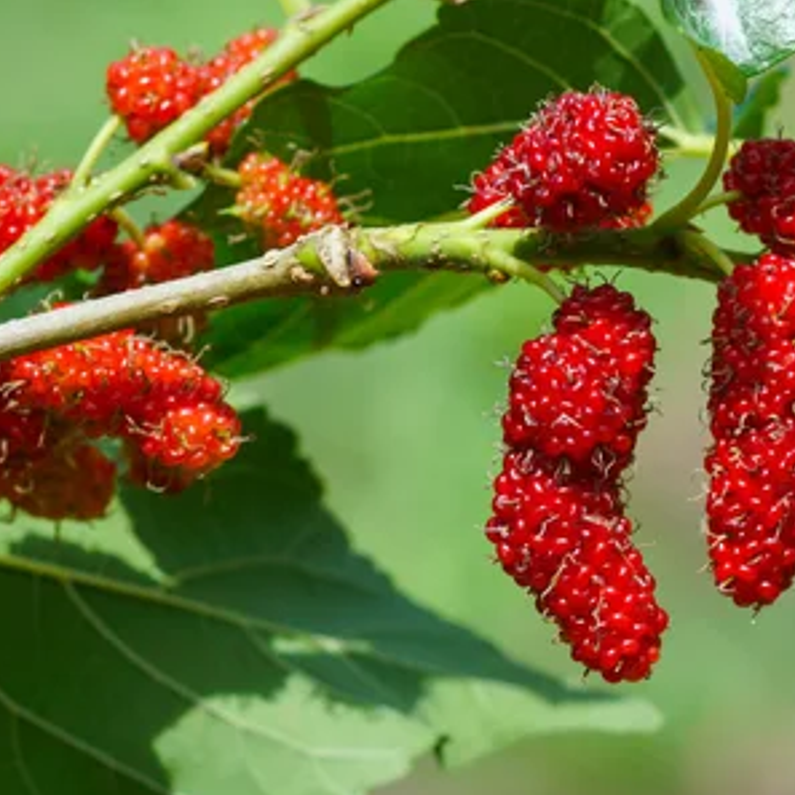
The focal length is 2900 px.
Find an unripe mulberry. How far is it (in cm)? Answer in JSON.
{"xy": [582, 483], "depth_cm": 22.2}
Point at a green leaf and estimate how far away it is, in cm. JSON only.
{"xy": [429, 151], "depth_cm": 26.3}
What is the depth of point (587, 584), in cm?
21.9
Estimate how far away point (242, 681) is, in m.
0.272
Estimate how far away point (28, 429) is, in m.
0.238
